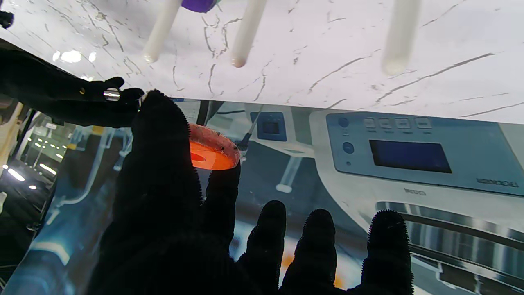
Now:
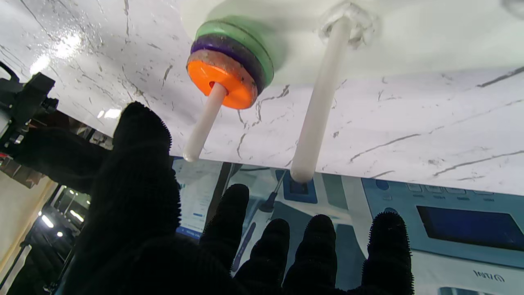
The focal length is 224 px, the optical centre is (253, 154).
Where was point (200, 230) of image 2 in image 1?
hidden
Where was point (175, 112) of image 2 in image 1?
[143, 40]
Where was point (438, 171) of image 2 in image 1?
[379, 97]
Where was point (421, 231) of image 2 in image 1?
[370, 160]
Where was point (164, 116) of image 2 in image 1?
[131, 46]
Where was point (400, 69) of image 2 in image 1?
out of view
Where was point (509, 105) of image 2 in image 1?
[426, 25]
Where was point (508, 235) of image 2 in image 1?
[436, 161]
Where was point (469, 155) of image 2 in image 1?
[401, 78]
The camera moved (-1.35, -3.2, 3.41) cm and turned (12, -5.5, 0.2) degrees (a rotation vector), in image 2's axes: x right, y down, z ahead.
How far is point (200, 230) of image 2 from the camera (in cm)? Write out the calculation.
Match in image 1: hidden, so can't triangulate
Depth ≈ 68.0 cm
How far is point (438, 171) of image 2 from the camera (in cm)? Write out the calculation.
Match in image 1: (379, 97)
Lens distortion: small
Corrected for the turn = (379, 97) rotated by (-12, 5.5, -0.2) degrees = (404, 143)
Parallax in x = 404 − 438 = -34 px
Pixels from centre = 404 − 253 = 151 px
Depth = (focal length × move right − pixels from centre × move ahead) ÷ parallax = (224 × (-1.35) − 151 × 3.41) ÷ (-34) = (-302.4 − 514.91) ÷ (-34) = -817.31 ÷ (-34) = 24.0 cm
